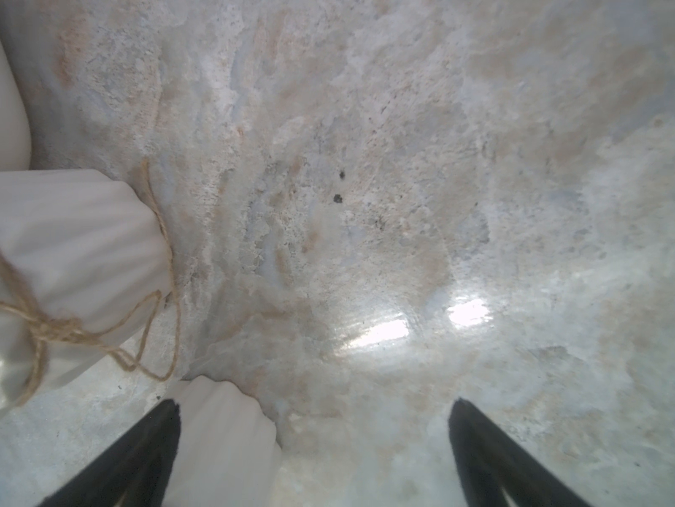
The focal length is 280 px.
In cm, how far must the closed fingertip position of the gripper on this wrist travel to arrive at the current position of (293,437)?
12.3

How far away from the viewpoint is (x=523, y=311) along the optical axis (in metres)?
0.145

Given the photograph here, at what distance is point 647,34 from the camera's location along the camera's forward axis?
10.9cm

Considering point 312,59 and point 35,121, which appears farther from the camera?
point 35,121

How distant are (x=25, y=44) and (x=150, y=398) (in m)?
0.216

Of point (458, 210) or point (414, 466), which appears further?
point (414, 466)

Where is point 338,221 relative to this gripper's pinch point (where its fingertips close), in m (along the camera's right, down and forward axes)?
(0.005, -0.066, 0.051)

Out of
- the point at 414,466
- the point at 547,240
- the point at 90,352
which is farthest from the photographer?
the point at 414,466

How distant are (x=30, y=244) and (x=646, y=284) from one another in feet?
0.800

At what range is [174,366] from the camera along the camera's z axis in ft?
0.623

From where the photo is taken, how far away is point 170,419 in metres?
0.086

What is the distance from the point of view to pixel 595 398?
0.153 metres

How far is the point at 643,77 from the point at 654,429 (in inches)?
6.08

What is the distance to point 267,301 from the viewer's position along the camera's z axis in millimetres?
165

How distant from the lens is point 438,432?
0.175 meters

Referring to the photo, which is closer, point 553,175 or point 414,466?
point 553,175

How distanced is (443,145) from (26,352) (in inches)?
6.78

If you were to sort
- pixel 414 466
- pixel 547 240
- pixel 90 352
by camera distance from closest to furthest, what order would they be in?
pixel 90 352 → pixel 547 240 → pixel 414 466

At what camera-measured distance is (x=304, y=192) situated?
143 mm

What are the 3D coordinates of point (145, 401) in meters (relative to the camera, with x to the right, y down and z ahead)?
(-0.145, 0.103, 0.204)

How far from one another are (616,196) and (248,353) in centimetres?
19.8

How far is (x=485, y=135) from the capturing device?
125mm

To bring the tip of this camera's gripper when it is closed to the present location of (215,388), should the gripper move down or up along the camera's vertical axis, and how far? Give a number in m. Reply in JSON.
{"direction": "down", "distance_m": 0.032}

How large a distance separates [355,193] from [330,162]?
0.061 feet

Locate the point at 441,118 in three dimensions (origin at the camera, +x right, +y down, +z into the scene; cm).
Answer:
(4.4, -5.4, 12.6)

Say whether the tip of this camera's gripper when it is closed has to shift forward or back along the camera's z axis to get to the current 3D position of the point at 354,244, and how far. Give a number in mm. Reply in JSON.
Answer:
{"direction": "forward", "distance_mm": 53}

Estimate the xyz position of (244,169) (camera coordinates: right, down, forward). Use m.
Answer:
(-0.049, -0.041, 0.144)
